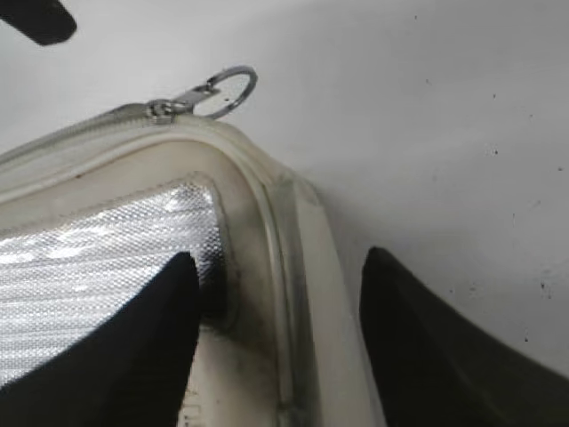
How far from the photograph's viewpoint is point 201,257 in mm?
123

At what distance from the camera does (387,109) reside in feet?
0.79

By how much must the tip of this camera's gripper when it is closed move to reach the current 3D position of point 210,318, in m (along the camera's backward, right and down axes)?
(-0.001, -0.020, 0.008)

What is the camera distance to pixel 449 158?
0.23 metres

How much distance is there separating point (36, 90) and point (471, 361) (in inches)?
12.53

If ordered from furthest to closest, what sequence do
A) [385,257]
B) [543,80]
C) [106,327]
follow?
[543,80], [385,257], [106,327]

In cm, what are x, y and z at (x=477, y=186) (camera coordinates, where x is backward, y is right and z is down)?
(-22.7, 9.9, -0.6)

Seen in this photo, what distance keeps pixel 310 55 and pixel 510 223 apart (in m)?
0.14

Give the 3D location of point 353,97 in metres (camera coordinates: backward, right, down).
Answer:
(-0.247, 0.038, -0.056)

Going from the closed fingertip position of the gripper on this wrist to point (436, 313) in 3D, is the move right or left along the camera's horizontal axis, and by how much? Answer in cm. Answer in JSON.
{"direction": "right", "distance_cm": 3.0}

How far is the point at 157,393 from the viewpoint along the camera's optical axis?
3.35 inches

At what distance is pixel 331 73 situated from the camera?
0.823 ft

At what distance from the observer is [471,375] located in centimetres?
6.6

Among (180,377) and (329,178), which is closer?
(180,377)

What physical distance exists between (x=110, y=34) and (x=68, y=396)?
276 mm

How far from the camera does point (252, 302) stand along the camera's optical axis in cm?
11.9

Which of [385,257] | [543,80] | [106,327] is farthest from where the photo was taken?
[543,80]

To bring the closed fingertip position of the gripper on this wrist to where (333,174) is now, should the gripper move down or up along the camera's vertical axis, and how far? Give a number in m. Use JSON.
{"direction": "up", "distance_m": 0.038}

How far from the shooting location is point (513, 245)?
0.22m

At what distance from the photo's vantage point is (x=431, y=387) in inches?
2.86

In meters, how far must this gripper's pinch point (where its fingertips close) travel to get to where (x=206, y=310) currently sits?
0.02

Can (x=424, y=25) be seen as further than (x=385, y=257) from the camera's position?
Yes

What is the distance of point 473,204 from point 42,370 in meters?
0.21

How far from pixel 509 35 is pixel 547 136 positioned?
0.06 metres

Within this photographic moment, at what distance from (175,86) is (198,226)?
6.91 inches

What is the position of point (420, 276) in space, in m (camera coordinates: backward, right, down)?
(-0.229, 0.070, 0.041)

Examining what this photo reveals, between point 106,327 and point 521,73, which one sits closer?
point 106,327
